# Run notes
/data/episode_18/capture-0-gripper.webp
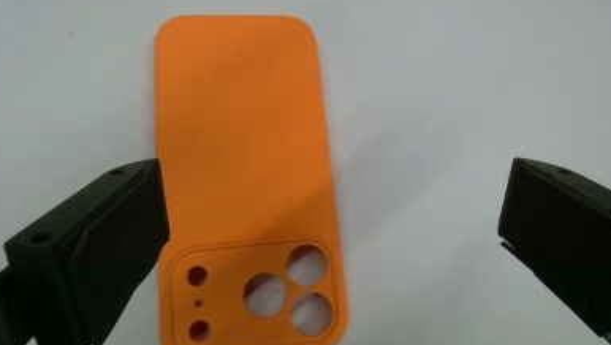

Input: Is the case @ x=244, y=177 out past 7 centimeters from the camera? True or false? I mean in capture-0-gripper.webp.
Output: True
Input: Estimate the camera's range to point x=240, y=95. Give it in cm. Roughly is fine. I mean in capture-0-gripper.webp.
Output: I'd say 15 centimeters.
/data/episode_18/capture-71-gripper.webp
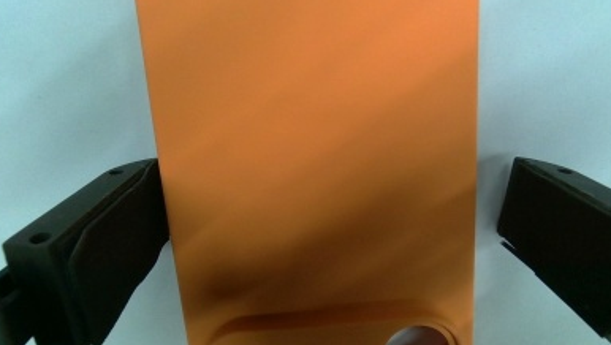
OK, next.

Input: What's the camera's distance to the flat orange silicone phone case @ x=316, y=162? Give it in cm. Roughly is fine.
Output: About 8 centimeters from the camera.
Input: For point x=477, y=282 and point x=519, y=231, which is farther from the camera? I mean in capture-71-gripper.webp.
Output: That would be point x=477, y=282.
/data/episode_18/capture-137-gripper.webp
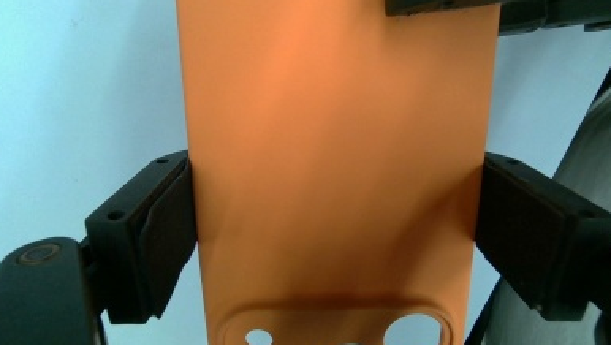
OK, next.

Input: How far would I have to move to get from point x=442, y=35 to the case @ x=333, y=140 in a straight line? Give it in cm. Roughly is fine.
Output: It comes to 3 centimeters.
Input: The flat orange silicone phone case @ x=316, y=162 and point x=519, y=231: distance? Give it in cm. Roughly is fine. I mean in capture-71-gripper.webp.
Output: I'd say 5 centimeters.
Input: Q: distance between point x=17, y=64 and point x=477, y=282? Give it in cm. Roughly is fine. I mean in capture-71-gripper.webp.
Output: About 13 centimeters.
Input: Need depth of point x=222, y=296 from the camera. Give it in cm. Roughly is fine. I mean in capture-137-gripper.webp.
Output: It's roughly 9 centimeters from the lens.
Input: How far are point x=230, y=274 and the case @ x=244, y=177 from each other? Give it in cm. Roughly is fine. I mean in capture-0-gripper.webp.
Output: Roughly 4 centimeters in a straight line.
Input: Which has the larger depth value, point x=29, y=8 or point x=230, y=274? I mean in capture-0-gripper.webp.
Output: The farther one is point x=29, y=8.
